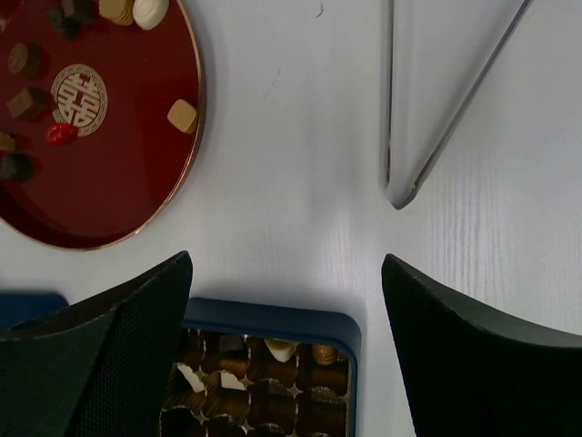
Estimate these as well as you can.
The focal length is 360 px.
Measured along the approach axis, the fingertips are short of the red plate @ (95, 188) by 17.4 cm.
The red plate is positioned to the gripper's left.
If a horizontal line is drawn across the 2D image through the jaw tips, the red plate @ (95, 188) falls above it.
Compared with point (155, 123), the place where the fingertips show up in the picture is lower.
